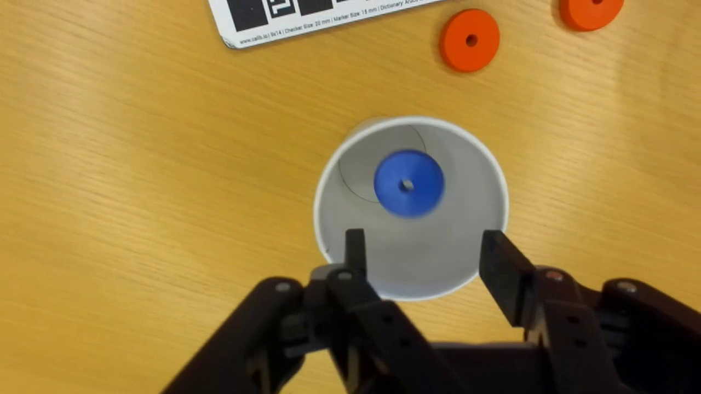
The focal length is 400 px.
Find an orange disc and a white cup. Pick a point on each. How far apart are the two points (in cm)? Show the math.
Orange disc: pixel (471, 30), depth ≈ 24.5 cm
White cup: pixel (422, 248), depth ≈ 23.3 cm
Gap in the image plane ≈ 13.5 cm
Depth gap = 24.5 - 23.3 = 1.2 cm
Straight-line distance = sqrt(gap in the image plane^2 + depth gap^2) = sqrt(13.5^2 + 1.2^2) = 13.6 cm
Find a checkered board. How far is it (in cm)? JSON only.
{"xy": [256, 22], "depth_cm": 24.2}
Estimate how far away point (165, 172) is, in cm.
27.3
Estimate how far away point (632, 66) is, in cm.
26.9
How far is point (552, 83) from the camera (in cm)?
26.9
